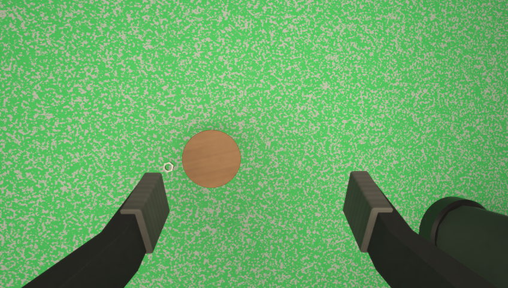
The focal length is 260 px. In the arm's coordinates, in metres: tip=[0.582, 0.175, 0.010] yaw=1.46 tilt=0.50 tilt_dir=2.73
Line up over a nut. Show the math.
Nut: at (165, 167)
Going straight down, the gripper lands at: (236, 167)
Gap right in the image: about -0.068 m
Gap up in the image: about -0.007 m
Image right, in the arm's axes = (cos(yaw), sin(yaw)) = (cos(1.46), sin(1.46)) = (0.111, 0.994)
Image up, in the arm's axes = (-sin(yaw), cos(yaw)) = (-0.994, 0.111)
Move = gap right * image right + gap up * image up = -0.068 * (0.111, 0.994) + (-0.007) * (-0.994, 0.111) = (-0.001, -0.068) m
Goal = tip + move = (0.582, 0.175) + (-0.001, -0.068) = (0.581, 0.107) m
Distance to move = sqrt((-0.001)^2 + (-0.068)^2) = 0.068 m
Lined up already (within 0.02 m)? 0.068 >= 0.02, so no
